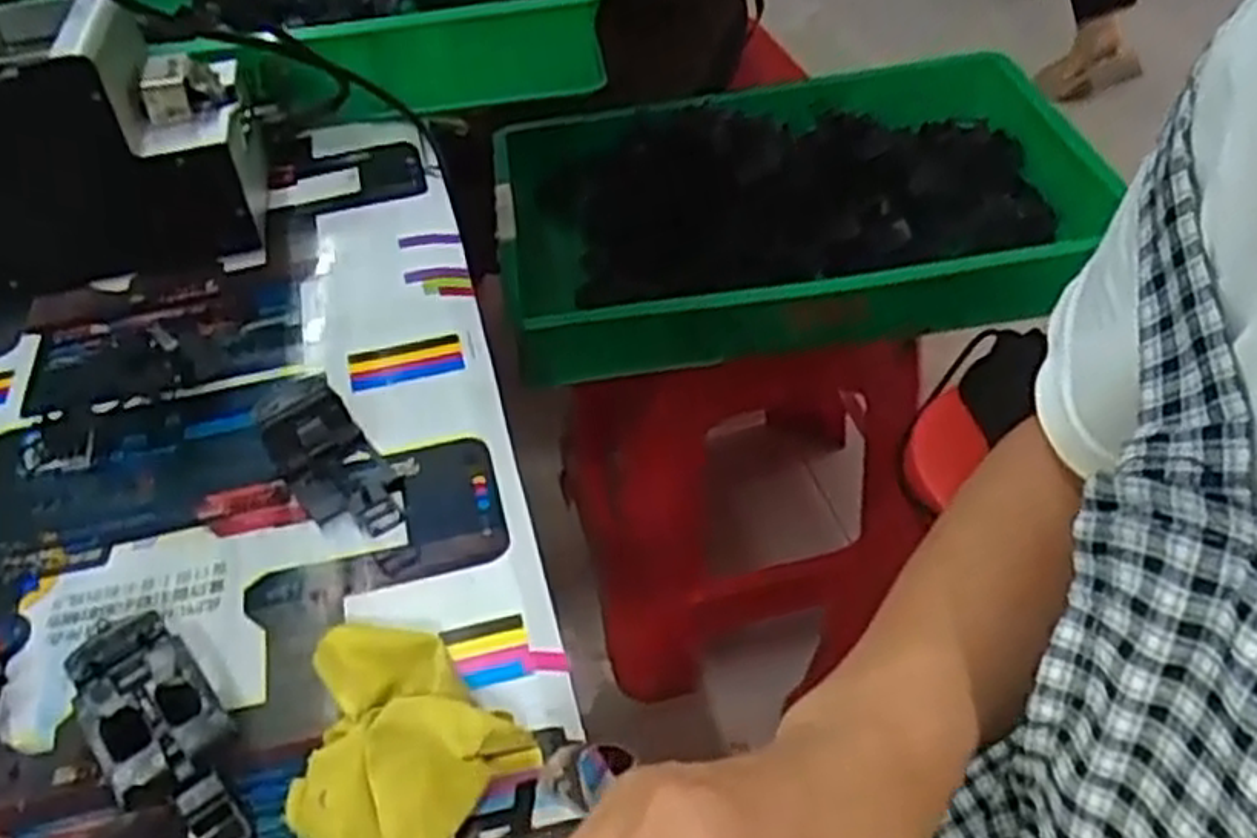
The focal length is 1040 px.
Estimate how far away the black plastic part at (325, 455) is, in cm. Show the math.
Edges: (261, 398), (395, 526)
Real span ~ 9.3 cm
Apparent span = sqrt((395 - 261)**2 + (526 - 398)**2) = 185 px
Distance from the camera = focal length * real span / apparent span = 1040 * 9.3 / 185 = 52.3 cm
